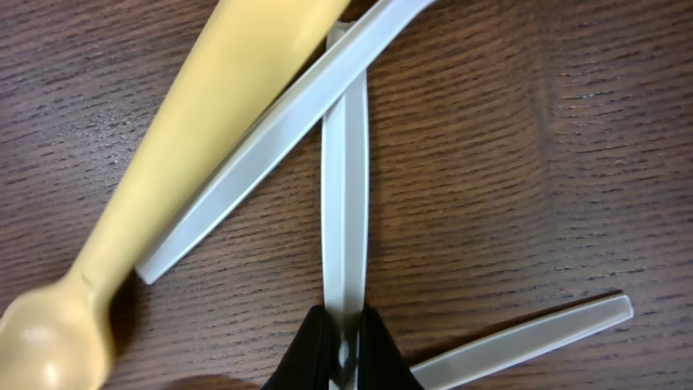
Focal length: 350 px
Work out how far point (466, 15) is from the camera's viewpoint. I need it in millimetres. 78 millimetres
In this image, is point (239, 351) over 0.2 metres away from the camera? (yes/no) no
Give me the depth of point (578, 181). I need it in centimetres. 8.5 centimetres
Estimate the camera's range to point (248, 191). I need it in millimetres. 87 millimetres
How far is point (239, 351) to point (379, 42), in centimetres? 9.2 centimetres
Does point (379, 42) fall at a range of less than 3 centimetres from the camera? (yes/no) no
